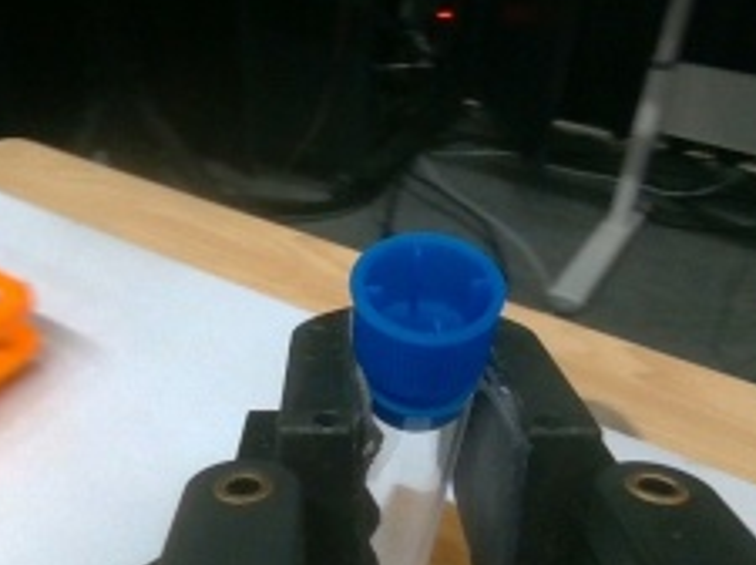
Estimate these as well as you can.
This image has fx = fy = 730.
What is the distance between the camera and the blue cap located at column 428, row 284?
~7.3 centimeters

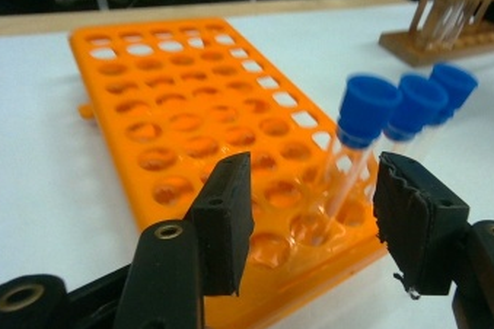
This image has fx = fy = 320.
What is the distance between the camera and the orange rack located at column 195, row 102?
~19.2 centimeters

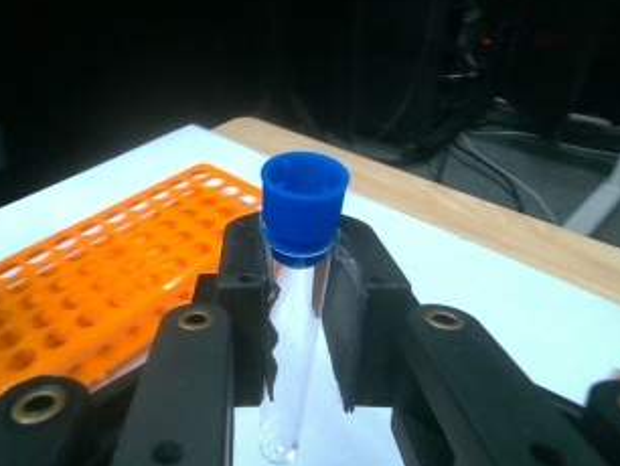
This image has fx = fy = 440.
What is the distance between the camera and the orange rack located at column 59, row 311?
~28.8 centimeters

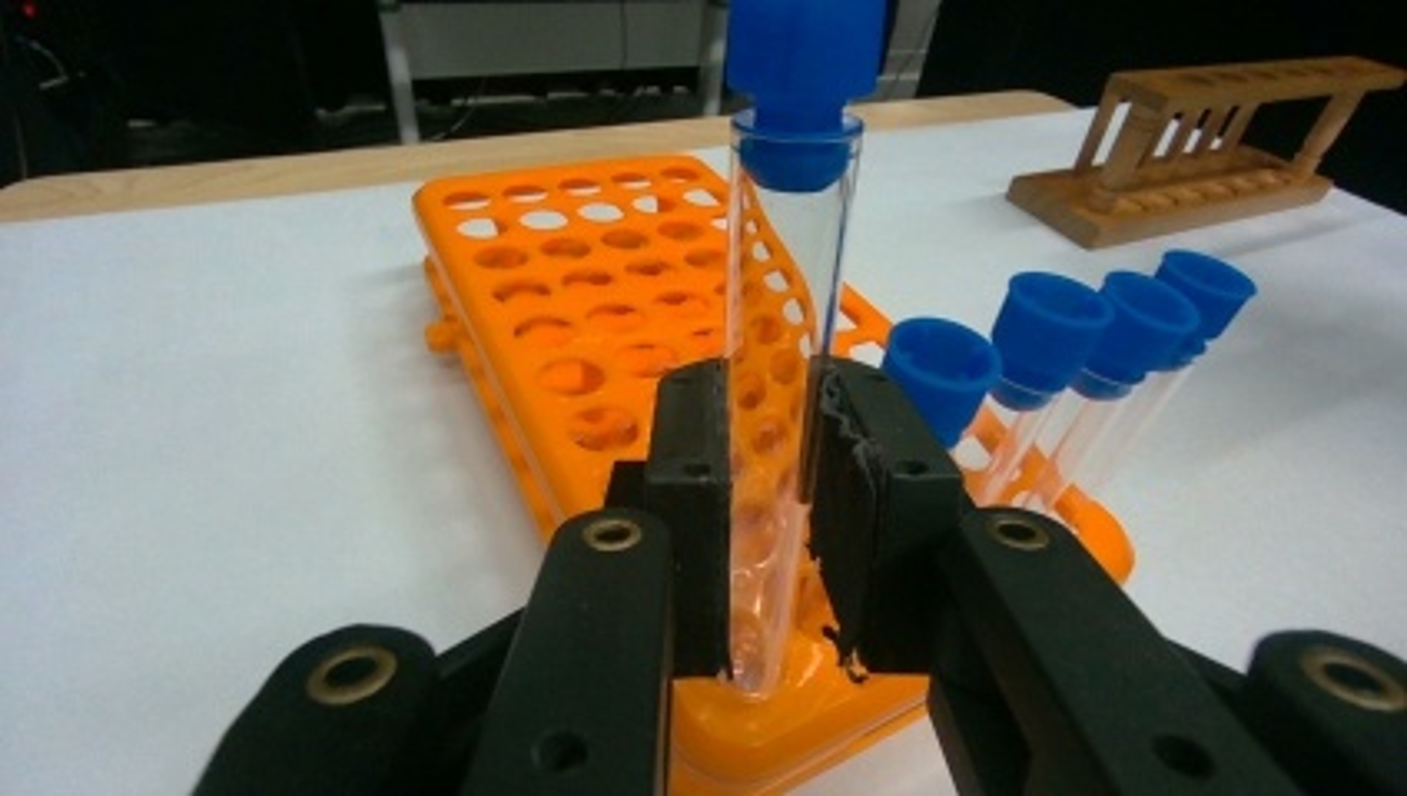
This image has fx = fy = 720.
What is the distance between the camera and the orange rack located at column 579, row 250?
~25.7 centimeters

